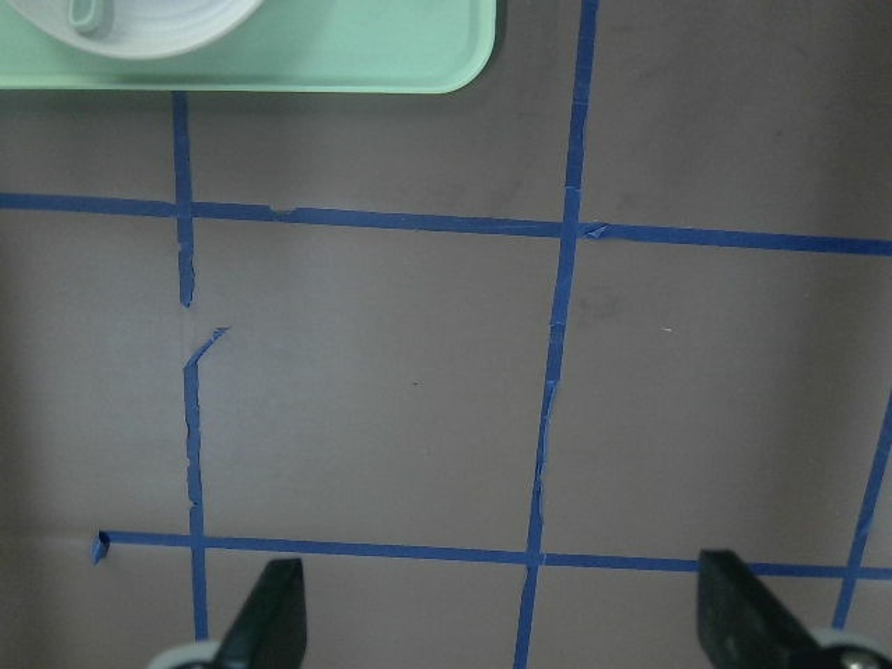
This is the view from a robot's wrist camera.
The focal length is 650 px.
Operator: How far away along the pointing direction is the tray at 298,45 from the gripper fingertips?
A: 0.168m B: 0.338m C: 0.238m
Robot: C
Operator: My fingers vs the tray at 298,45: how far apart, left to right?
A: right by 0.102m B: left by 0.102m
Robot: B
Operator: From the gripper's perspective, how far above or below its aim is the tray at 298,45?
A: down by 0.204m B: up by 0.204m
Robot: B
